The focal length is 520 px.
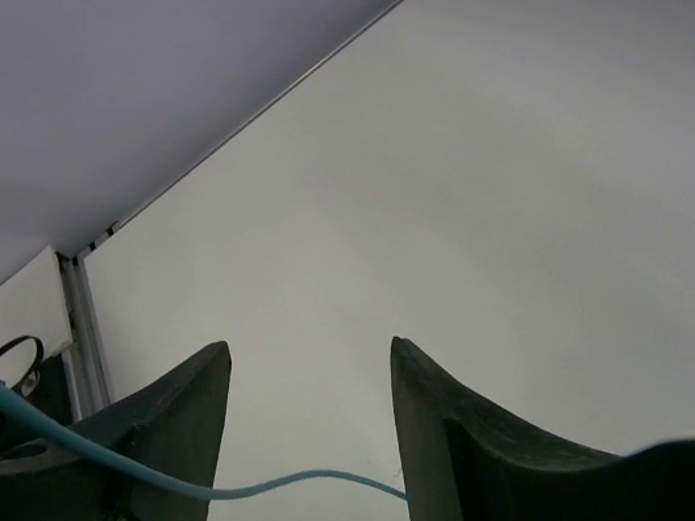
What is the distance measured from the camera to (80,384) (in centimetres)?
47.8

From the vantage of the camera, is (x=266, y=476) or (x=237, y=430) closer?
(x=266, y=476)

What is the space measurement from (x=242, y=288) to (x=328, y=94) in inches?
9.58

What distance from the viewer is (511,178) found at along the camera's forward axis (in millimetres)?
406

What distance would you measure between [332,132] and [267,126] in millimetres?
94

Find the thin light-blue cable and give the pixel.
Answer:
[298, 476]

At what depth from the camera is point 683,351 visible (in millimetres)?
290

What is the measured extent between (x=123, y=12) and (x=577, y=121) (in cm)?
45.7

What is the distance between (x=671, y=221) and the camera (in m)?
0.334

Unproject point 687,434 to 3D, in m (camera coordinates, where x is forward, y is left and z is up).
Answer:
(0.268, -0.175, -0.090)

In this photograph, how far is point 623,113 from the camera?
0.395 m

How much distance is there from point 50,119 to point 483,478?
641 millimetres

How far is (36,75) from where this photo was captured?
0.538 m

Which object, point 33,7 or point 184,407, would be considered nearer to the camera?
point 184,407

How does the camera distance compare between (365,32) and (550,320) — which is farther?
(365,32)

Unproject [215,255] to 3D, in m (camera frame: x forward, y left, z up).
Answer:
(0.504, 0.129, 0.004)

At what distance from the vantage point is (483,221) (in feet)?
1.293

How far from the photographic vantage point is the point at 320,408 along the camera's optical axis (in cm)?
36.4
